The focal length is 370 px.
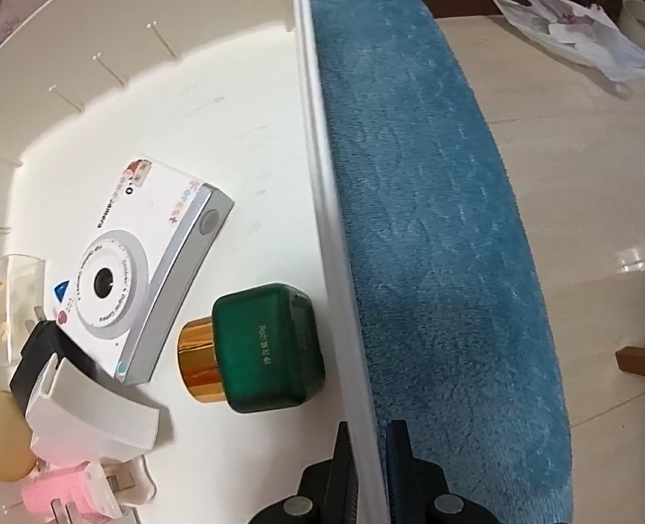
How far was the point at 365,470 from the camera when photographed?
0.208 ft

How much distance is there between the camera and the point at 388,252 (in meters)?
0.129

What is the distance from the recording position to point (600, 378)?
2.124ft

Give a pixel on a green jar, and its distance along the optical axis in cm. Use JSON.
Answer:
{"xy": [264, 347], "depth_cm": 10.2}

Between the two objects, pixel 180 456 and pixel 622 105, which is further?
pixel 622 105

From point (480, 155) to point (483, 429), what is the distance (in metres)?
0.104

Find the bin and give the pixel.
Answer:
[329,250]

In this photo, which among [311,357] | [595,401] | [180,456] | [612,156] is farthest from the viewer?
[612,156]

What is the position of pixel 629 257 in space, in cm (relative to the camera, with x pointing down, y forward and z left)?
(-5.5, 69.1, -75.3)

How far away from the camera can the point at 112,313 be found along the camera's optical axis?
0.130m

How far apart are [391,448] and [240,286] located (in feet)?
0.283

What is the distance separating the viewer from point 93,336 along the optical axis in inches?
5.30

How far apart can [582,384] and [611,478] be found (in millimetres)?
287

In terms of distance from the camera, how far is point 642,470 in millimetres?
569

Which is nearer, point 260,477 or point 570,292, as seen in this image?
point 260,477

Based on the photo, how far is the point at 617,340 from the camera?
657mm

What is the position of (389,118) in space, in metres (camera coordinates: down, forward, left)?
(-0.059, 0.140, -0.025)

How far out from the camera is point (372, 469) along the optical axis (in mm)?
63

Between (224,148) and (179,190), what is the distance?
1.33 inches
